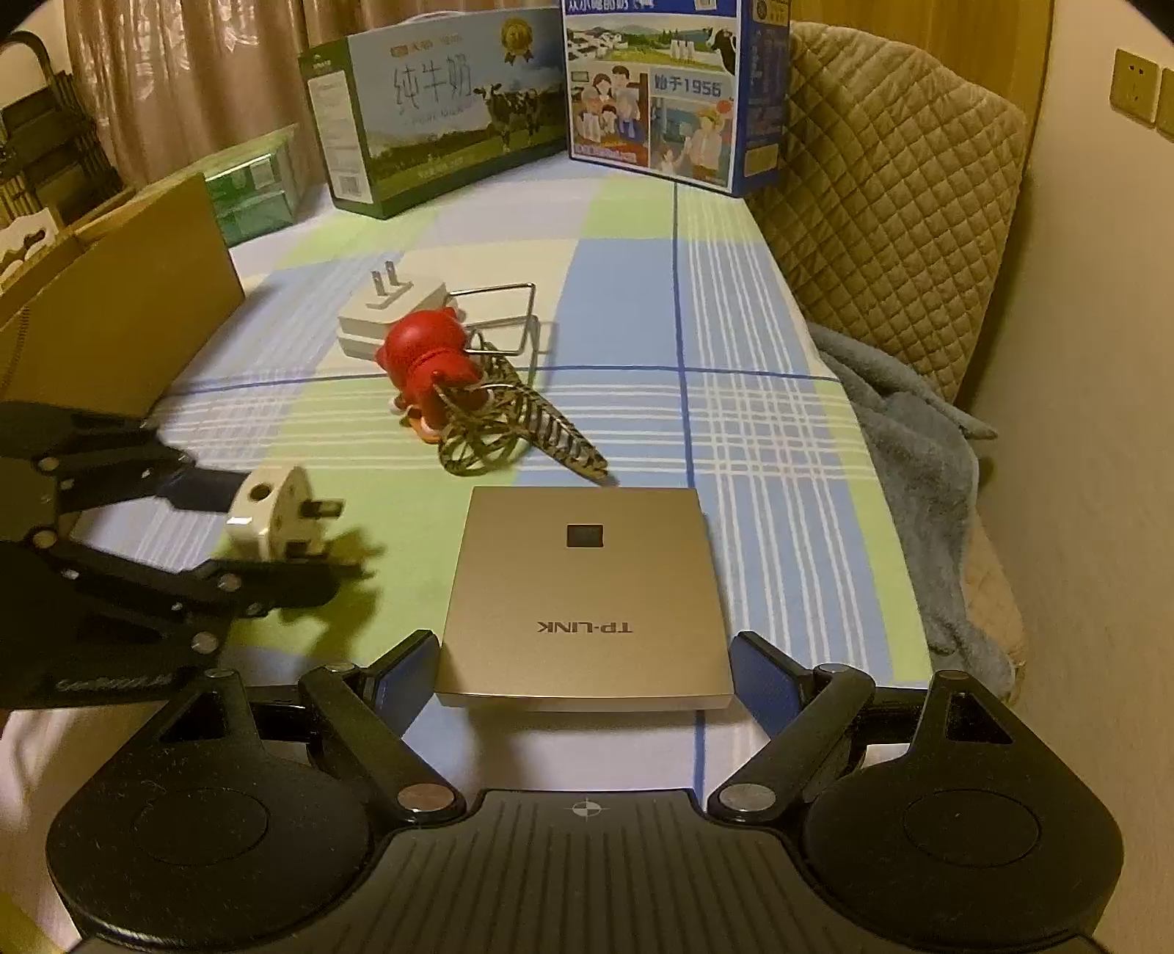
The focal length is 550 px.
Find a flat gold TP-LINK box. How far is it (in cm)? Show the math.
Position in the image: (587, 595)
Opposite edges: (450, 599), (720, 599)
Apparent size = 720 − 450 = 270 px
Real size ≈ 7.7 cm
Depth = focal length × real size ÷ apparent size = 550 × 7.7 ÷ 270 = 15.7 cm
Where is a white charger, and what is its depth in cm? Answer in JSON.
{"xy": [382, 315], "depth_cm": 29.2}
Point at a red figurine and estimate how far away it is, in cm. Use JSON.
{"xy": [430, 360], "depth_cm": 24.8}
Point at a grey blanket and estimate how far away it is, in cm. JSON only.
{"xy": [916, 456], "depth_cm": 54.1}
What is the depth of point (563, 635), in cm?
14.5
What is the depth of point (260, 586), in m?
0.15
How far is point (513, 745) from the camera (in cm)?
16.6
